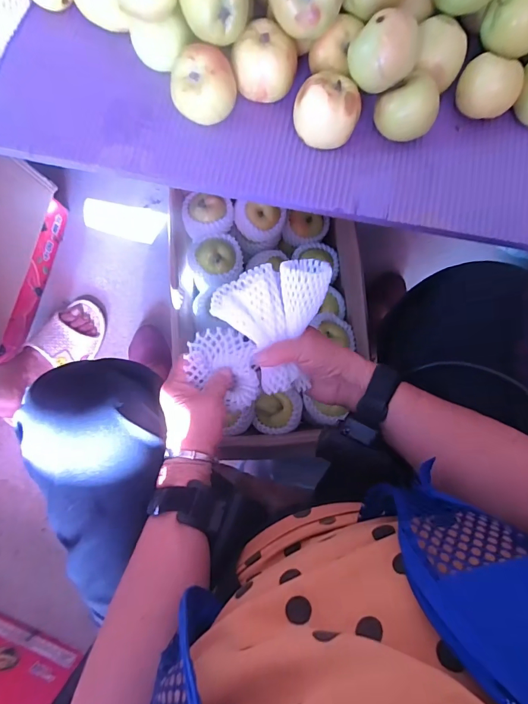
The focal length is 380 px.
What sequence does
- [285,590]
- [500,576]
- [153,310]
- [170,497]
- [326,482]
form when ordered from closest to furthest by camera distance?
[500,576], [285,590], [170,497], [326,482], [153,310]

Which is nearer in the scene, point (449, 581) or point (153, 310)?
point (449, 581)

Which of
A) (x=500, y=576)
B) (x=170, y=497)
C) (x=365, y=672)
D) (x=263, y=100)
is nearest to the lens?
(x=365, y=672)

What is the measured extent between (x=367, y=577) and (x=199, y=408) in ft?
0.645

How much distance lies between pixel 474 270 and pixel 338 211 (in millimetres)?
147

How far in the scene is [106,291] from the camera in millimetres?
812

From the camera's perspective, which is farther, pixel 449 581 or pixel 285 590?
pixel 285 590

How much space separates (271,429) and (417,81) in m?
0.438

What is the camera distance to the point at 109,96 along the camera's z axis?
0.409 meters

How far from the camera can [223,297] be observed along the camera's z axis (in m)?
0.369

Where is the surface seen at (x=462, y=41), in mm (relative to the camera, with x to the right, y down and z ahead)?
(190, -297, 365)

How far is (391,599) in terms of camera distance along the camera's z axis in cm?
21.7

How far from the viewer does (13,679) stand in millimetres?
598

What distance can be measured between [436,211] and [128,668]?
0.468 m

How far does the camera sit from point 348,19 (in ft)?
1.160

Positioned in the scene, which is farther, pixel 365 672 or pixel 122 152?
pixel 122 152

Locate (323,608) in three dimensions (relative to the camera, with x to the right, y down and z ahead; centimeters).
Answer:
(3.5, 15.4, 22.9)

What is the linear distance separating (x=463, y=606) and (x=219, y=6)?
46.4 centimetres

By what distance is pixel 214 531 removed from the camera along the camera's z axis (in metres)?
0.352

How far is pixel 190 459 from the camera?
0.344m

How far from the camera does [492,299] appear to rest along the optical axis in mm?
365

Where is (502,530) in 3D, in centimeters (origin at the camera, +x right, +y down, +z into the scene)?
(14.3, 10.7, 22.9)

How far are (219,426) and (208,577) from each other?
129 millimetres
